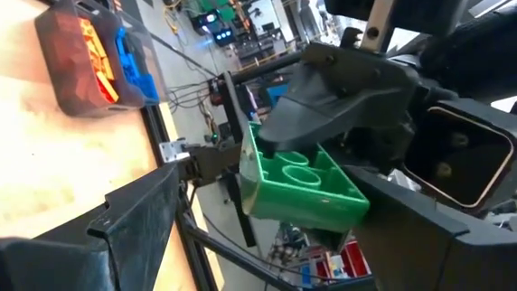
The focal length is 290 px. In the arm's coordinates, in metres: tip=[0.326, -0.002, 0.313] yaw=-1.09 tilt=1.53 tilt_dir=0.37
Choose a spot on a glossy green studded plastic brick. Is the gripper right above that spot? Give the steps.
Glossy green studded plastic brick: pixel (301, 183)
Spot straight below the gripper: (257, 182)
Error right in the image ≈ -0.008 m (as if seen from straight overhead; perspective puts the point's pixel right of the landing spot)
Error up in the image ≈ -0.017 m
Image right, in the arm's axes = (cos(yaw), sin(yaw)) = (cos(-1.09), sin(-1.09)) = (0.462, -0.887)
Image up, in the arm's axes = (-sin(yaw), cos(yaw)) = (0.887, 0.462)
Move = error right × image right + error up × image up = -0.008 × (0.462, -0.887) + (-0.017) × (0.887, 0.462) = (-0.019, -0.001) m
Goal = tip + move = (0.326, -0.002) + (-0.019, -0.001) = (0.307, -0.003) m
Distance to move = √((-0.019)² + (-0.001)²) = 0.019 m
Lined up (within 0.02 m)? 0.019 < 0.02, so yes
